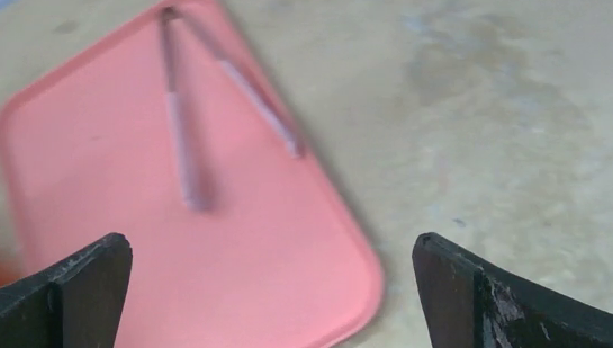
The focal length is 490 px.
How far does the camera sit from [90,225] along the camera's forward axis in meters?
0.35

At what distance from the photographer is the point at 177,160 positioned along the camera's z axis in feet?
1.16

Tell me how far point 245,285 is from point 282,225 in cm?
4.6

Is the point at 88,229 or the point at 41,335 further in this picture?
the point at 88,229

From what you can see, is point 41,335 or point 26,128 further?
point 26,128

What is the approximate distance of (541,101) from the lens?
31.9 centimetres

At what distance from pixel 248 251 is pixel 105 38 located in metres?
0.23

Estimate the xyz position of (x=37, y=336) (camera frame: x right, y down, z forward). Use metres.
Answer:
(-0.051, 0.031, 0.088)

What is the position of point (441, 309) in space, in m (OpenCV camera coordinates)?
(0.035, 0.036, 0.130)

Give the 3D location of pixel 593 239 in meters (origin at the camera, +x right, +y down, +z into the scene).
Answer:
(0.162, 0.037, 0.283)

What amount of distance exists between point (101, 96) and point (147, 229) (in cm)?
13.0

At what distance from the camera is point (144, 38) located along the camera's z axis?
409 millimetres

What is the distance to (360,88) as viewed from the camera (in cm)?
34.9

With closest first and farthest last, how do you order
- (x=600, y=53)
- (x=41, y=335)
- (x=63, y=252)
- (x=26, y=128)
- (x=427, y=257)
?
1. (x=41, y=335)
2. (x=427, y=257)
3. (x=600, y=53)
4. (x=63, y=252)
5. (x=26, y=128)

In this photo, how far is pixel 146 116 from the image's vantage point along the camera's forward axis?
37.9 centimetres

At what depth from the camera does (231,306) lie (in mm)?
309

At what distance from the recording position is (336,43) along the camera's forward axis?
366mm

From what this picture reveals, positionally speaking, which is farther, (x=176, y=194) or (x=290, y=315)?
(x=176, y=194)

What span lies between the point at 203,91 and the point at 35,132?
0.500 feet

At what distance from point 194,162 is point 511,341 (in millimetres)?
291

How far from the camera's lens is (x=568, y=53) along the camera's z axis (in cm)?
32.7

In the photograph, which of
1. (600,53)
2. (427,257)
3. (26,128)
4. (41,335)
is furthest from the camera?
(26,128)

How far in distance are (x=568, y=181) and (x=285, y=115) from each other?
18.5cm
